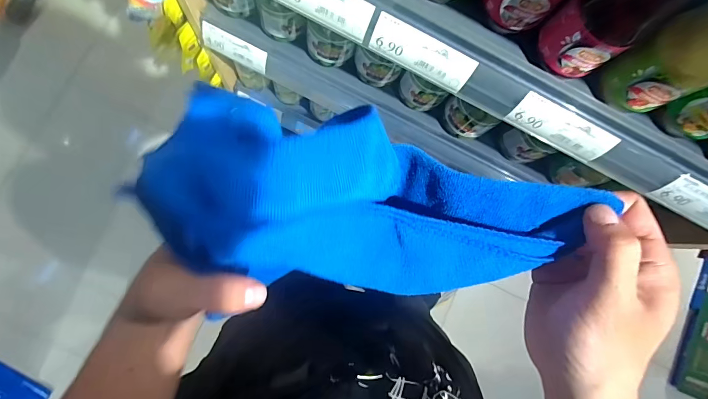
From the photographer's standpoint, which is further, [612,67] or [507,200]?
[612,67]

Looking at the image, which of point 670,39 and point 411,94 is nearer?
point 670,39

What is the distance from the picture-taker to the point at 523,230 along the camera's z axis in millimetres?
218

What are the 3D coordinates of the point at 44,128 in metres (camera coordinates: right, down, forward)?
(-1.106, -0.253, 1.287)

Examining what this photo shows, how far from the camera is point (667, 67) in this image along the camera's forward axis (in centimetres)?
27.0

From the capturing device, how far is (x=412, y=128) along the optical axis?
0.53 m

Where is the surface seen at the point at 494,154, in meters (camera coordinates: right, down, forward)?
(0.205, -0.066, 0.525)

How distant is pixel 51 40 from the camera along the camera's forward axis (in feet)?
4.13

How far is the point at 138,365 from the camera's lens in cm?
24.4

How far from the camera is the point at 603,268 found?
0.612ft

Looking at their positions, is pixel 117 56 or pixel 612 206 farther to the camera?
pixel 117 56

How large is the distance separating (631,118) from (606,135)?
25 mm

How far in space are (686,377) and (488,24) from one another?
69.14 inches

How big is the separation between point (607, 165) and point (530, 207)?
0.720 ft

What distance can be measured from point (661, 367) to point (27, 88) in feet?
8.51

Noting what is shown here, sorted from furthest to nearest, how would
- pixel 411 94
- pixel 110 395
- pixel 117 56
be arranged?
pixel 117 56 → pixel 411 94 → pixel 110 395

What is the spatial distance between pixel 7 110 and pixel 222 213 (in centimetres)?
155.6

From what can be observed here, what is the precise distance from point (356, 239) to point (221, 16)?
436 millimetres

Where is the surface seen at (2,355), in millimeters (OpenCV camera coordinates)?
(-1127, 499, 1157)

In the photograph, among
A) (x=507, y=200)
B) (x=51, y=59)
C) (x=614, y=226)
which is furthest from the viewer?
(x=51, y=59)

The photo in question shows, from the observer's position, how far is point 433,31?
325mm

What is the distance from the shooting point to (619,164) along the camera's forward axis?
0.36 metres

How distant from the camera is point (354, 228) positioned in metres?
0.20
